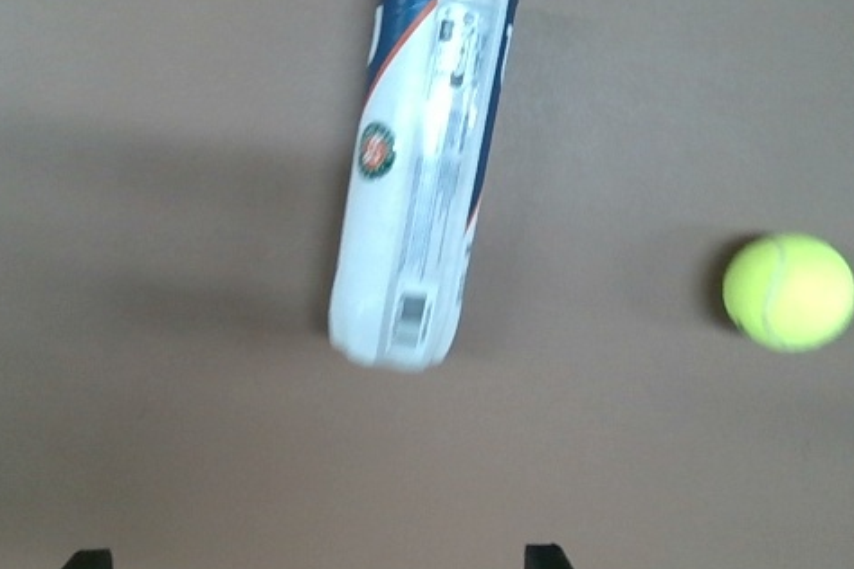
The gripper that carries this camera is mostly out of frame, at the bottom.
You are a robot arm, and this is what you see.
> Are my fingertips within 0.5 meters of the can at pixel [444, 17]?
Yes.
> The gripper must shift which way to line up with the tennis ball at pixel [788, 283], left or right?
Right, that's it.
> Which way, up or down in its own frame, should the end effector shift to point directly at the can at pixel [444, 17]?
Move up.
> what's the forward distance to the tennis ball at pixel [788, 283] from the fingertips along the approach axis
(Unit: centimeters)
22.5 centimeters or so.
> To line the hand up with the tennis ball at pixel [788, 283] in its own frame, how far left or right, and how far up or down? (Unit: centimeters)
You'd move 24.7 centimeters right and 4.5 centimeters up.
